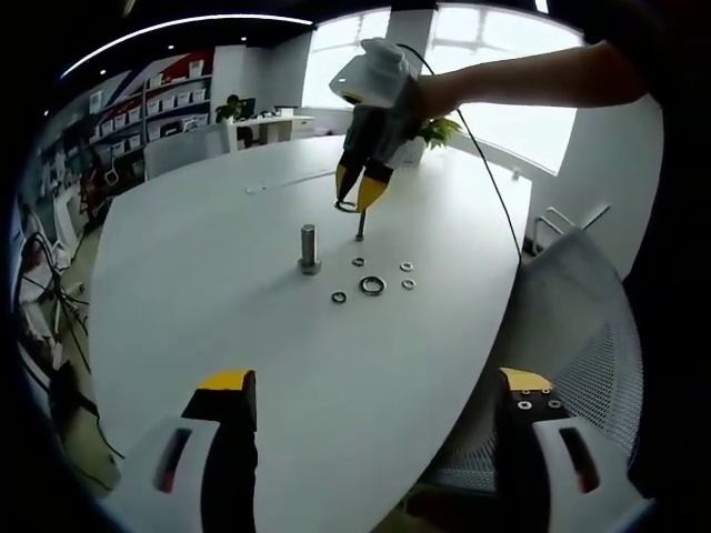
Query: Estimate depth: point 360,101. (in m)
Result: around 0.19 m
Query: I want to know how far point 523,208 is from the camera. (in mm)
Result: around 776 mm
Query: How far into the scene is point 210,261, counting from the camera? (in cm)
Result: around 30 cm
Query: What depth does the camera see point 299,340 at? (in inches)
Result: around 9 in
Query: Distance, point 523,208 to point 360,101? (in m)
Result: around 0.87 m
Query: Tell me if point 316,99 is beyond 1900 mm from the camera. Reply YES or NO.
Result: YES
